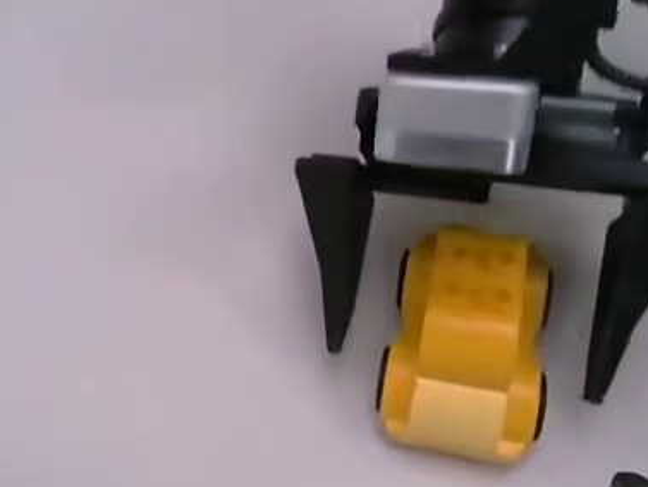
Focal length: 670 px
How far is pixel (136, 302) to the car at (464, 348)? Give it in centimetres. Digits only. 15.8
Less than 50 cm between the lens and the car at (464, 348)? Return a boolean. True
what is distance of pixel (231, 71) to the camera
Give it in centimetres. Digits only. 40.5
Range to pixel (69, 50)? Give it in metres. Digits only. 0.434
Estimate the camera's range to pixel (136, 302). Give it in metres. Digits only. 0.317
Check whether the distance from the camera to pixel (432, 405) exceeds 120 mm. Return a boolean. True
